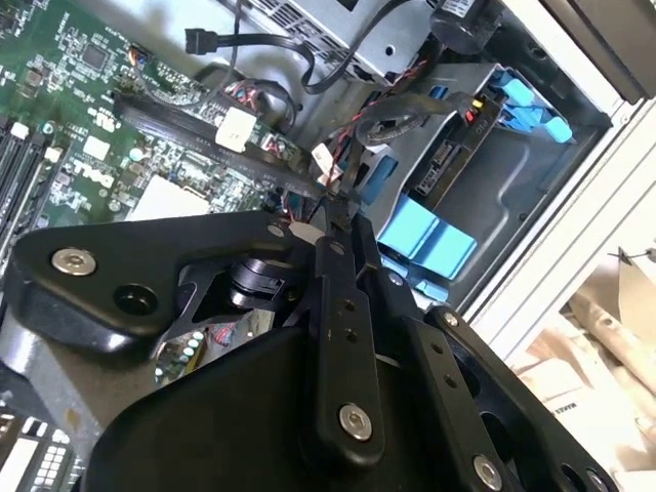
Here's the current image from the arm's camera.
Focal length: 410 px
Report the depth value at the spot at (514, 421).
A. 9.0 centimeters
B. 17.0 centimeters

A

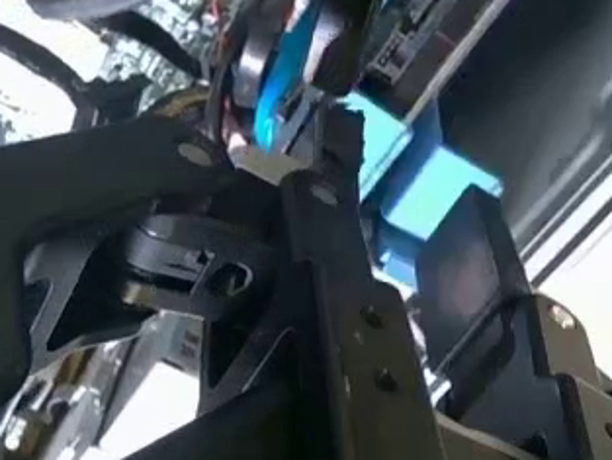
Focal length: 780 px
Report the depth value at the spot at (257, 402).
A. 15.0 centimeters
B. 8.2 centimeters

B

